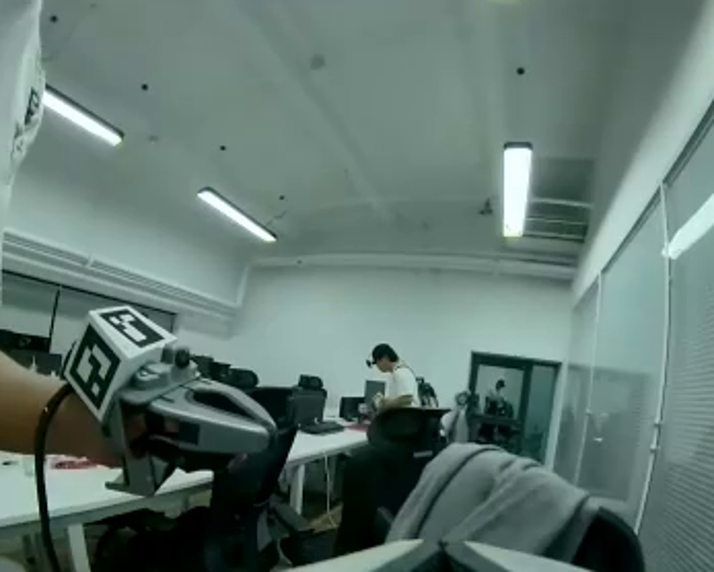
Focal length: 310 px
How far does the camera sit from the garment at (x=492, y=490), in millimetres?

240mm

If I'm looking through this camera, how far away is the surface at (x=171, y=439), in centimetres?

23.8cm

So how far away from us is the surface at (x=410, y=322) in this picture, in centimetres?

436.1cm

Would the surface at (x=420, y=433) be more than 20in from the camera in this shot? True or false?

true

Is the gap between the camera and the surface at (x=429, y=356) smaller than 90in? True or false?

false

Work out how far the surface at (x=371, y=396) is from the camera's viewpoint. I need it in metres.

3.624m

